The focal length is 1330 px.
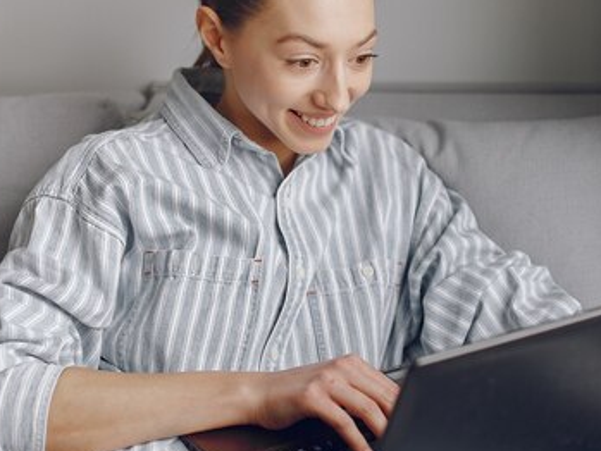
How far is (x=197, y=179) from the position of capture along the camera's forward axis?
141 cm

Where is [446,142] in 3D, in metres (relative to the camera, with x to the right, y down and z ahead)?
(0.18, -0.10, 1.60)

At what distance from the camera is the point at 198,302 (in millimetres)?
1375

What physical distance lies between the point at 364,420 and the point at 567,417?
0.23 metres

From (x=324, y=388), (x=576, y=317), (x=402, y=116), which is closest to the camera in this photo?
(x=576, y=317)

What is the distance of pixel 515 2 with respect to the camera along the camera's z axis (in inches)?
70.3

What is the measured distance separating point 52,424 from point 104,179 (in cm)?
27

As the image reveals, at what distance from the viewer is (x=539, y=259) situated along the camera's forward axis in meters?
1.52

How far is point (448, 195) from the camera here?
60.3 inches

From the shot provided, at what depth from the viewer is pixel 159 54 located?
1.90 meters

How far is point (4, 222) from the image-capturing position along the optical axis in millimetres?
1586

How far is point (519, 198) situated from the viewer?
155cm

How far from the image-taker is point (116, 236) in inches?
53.4

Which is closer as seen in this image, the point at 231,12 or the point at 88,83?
the point at 231,12

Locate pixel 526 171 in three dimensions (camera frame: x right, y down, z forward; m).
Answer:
(0.27, -0.06, 1.56)

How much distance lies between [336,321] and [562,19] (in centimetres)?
61

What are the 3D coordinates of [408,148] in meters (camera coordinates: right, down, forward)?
(0.13, -0.09, 1.55)

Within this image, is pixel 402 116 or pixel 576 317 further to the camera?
pixel 402 116

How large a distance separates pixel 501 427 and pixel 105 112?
2.80 ft

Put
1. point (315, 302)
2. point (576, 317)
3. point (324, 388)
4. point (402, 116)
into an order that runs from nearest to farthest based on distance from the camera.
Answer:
point (576, 317) < point (324, 388) < point (315, 302) < point (402, 116)

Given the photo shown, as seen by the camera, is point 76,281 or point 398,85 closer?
point 76,281

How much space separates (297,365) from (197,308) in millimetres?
124

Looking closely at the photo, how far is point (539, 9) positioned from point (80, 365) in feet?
2.75
